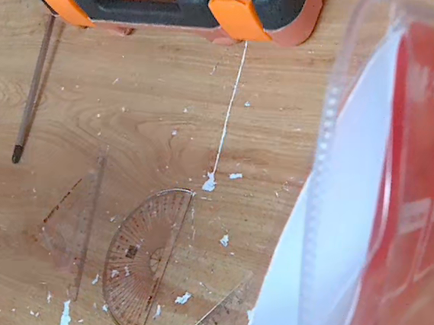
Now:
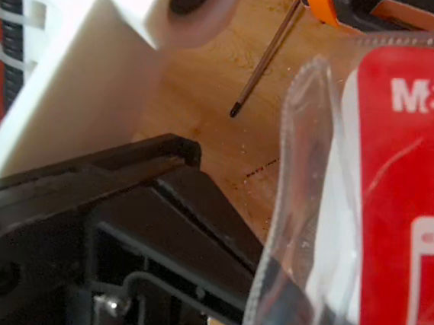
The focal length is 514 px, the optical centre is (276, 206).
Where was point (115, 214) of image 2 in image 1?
moved
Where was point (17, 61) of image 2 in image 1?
moved
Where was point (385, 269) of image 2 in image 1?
moved
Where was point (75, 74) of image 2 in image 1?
moved
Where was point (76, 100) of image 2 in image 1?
moved
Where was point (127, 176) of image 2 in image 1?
moved
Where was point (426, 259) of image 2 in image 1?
moved
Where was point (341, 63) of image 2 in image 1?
moved
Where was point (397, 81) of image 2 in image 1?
moved
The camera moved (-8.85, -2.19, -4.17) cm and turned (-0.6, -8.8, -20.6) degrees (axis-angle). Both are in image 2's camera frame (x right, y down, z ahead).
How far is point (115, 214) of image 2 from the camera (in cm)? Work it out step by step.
Same point in image 1: it moved, so can't triangulate
Estimated depth ≈ 14.0 cm
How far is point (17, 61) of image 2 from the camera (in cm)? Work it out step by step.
Same point in image 1: it moved, so can't triangulate
Estimated depth ≈ 16.9 cm
